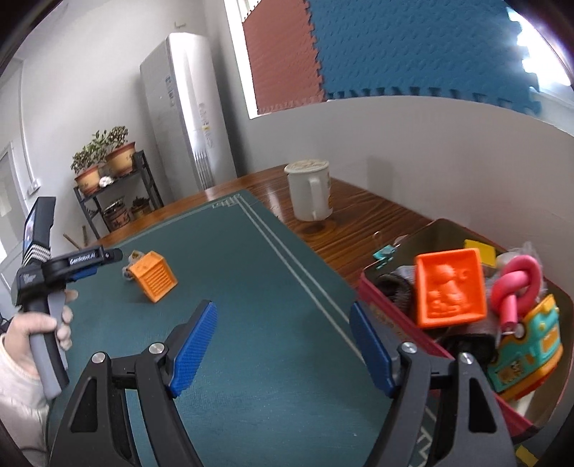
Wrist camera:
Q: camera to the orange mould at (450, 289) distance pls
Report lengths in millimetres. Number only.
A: 117
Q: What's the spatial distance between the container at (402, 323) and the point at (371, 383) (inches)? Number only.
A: 2.5
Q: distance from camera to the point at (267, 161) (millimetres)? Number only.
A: 1076
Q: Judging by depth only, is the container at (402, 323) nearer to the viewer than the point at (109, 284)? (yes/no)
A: Yes
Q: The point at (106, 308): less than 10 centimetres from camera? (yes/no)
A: No
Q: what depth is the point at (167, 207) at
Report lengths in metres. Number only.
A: 0.718
